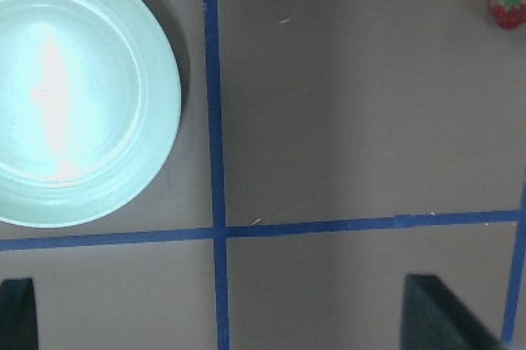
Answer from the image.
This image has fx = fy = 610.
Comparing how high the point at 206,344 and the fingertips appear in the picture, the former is lower.
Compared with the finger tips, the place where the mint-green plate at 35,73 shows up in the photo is higher.
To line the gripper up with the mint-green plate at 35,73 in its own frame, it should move 4.6 inches to the left and 1.1 inches up.
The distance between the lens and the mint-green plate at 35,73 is 17.0 inches.
